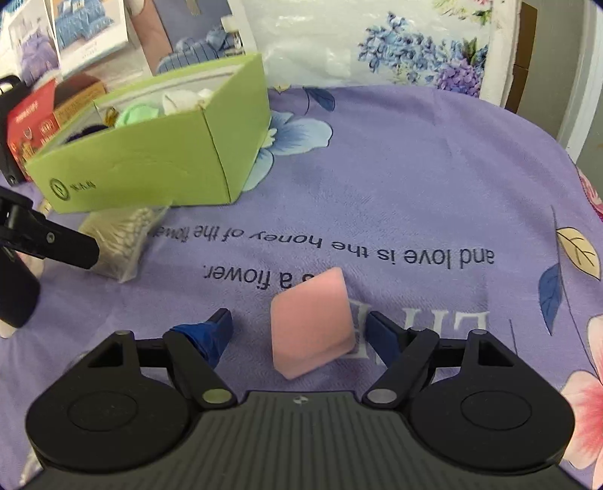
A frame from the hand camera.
To grasp the pink sponge at column 311, row 315, what opening width is needed (millimetres)? Number only. 38
how far away is the green box at column 193, row 157 from the camera in this shot
Give it in millimetres. Number only. 190
Looking at this photo, what's the depth of the pink sponge at column 311, row 315 (millimetres)? Number only. 124
